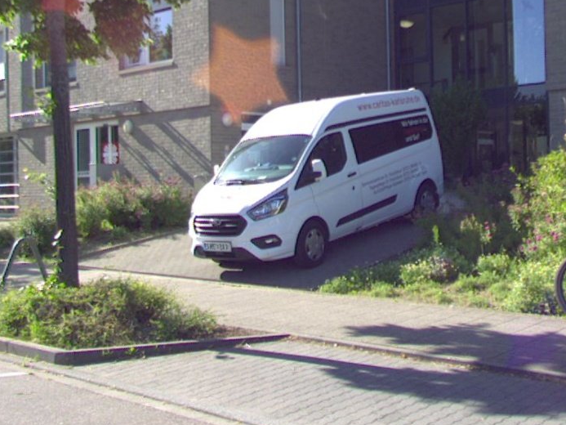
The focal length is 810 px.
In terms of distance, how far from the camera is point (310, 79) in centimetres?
2033

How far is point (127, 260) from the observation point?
14.5 m

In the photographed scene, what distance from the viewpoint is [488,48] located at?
88.2 ft

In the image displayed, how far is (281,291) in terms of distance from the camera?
34.4 feet

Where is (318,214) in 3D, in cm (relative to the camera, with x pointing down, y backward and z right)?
(3, -1183, 52)

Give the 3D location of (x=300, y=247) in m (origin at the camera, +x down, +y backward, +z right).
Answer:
(0.48, -11.61, 0.27)

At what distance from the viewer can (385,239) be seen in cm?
1323

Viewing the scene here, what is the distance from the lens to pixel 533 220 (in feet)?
36.8

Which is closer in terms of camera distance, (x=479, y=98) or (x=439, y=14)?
(x=479, y=98)

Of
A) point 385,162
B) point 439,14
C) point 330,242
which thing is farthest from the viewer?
point 439,14

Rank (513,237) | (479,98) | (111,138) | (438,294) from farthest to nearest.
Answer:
(111,138) > (479,98) > (513,237) > (438,294)

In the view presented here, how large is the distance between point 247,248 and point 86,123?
11.2m

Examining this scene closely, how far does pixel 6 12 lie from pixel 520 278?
6.85 metres

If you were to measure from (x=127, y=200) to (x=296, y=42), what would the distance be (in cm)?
587

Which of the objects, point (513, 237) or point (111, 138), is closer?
point (513, 237)

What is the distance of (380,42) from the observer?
2249 centimetres

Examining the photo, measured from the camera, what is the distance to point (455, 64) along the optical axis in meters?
25.3

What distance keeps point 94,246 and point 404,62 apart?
35.2ft

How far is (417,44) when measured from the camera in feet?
77.8

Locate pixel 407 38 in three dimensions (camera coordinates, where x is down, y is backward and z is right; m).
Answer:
(-5.54, -26.25, 4.08)

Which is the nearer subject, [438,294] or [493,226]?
[438,294]

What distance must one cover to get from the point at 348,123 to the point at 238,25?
21.8 feet

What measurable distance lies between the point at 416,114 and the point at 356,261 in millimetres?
3628
